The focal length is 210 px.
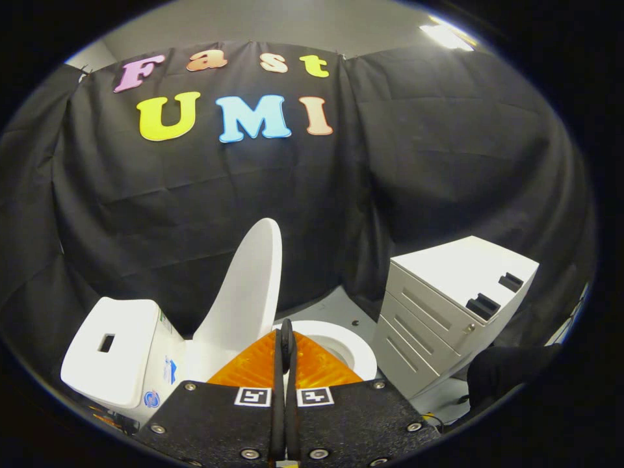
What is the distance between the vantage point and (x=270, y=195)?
1017mm

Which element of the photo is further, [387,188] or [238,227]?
[387,188]

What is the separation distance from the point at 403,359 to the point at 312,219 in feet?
2.96

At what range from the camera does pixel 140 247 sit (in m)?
0.73

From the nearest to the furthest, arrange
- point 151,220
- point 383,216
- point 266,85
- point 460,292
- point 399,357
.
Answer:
point 460,292
point 399,357
point 151,220
point 266,85
point 383,216

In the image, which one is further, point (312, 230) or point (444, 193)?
point (312, 230)

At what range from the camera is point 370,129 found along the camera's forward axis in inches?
44.05

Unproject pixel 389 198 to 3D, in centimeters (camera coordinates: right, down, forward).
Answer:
(45.1, -23.7, 117.2)

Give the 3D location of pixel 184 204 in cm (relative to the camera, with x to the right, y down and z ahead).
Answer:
(-56.2, -15.8, 81.7)

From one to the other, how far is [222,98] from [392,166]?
996 millimetres

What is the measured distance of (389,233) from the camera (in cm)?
127.9

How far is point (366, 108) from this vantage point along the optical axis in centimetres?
110.0

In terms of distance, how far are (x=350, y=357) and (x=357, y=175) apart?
1136 millimetres

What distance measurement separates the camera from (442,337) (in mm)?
395

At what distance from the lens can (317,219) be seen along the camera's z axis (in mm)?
1196

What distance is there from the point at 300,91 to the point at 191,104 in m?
0.63

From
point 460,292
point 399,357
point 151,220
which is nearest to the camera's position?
point 460,292

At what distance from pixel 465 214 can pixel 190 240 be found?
1330mm

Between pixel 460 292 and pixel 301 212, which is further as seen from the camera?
pixel 301 212

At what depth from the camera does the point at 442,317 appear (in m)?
0.41

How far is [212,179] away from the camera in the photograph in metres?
0.86

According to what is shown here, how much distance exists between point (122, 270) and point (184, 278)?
32.7cm

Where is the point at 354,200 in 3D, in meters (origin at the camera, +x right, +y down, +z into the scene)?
(0.267, -0.239, 1.295)
